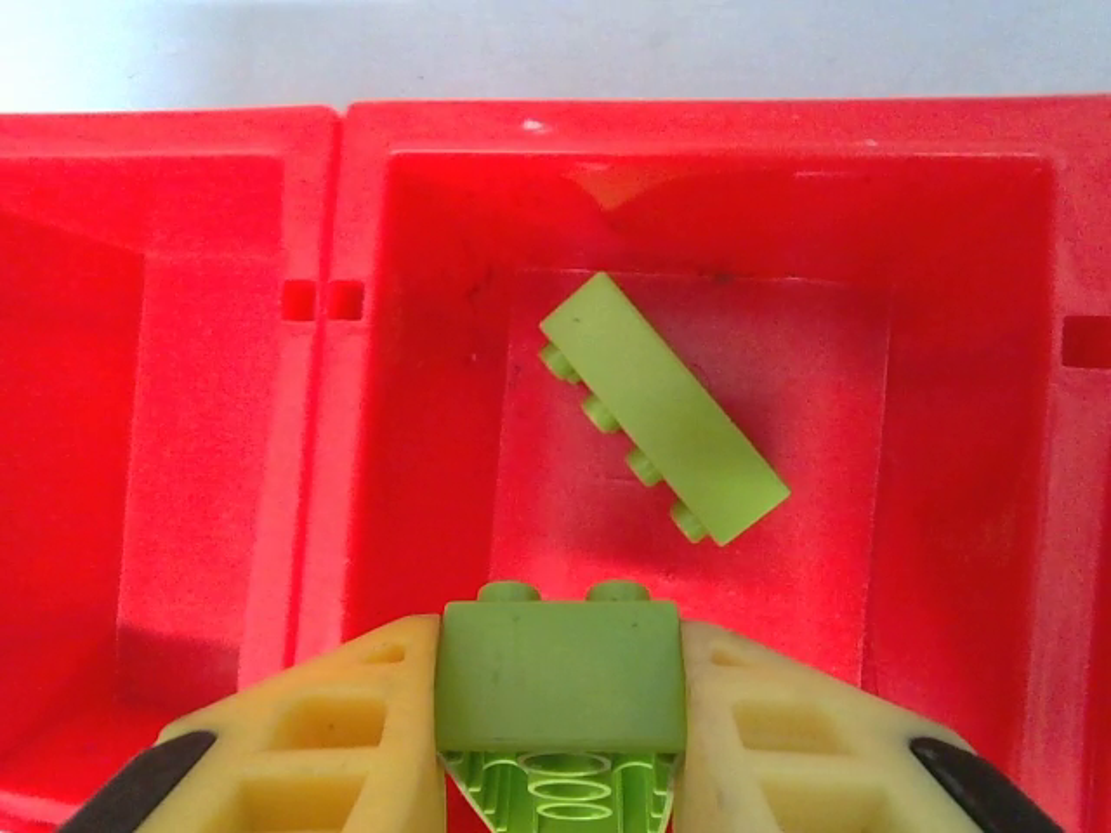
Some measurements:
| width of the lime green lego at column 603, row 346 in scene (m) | 0.019 |
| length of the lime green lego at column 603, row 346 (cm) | 6.3 |
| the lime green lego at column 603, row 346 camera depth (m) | 0.151 |
